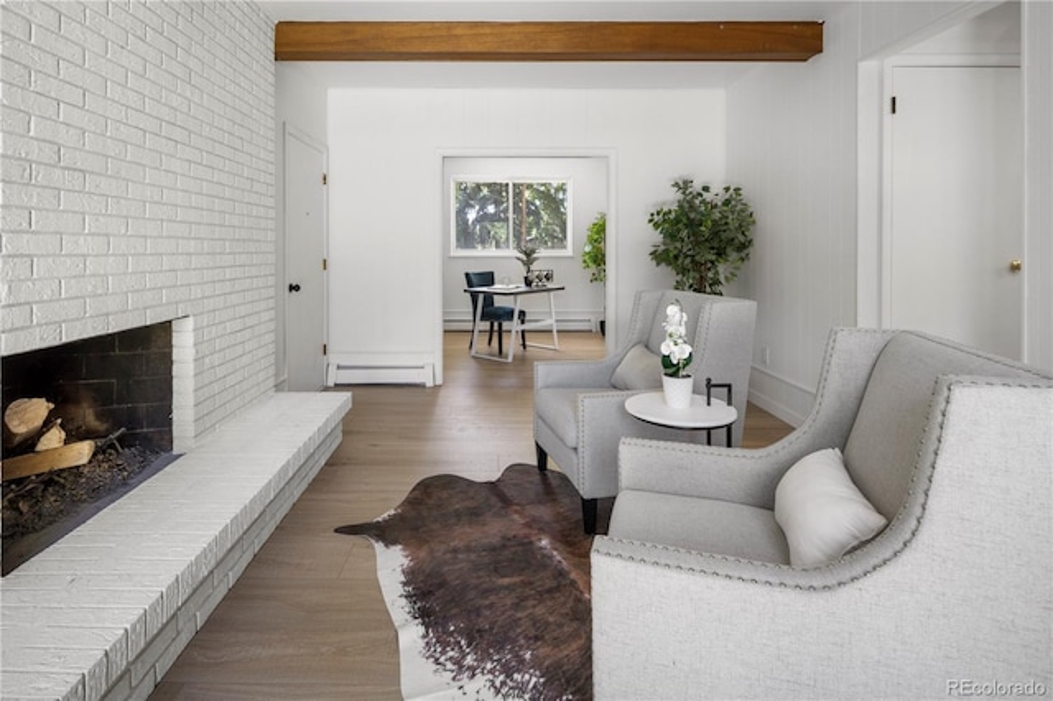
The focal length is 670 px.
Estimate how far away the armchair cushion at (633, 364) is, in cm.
308.4
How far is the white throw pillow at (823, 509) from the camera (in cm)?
133.7
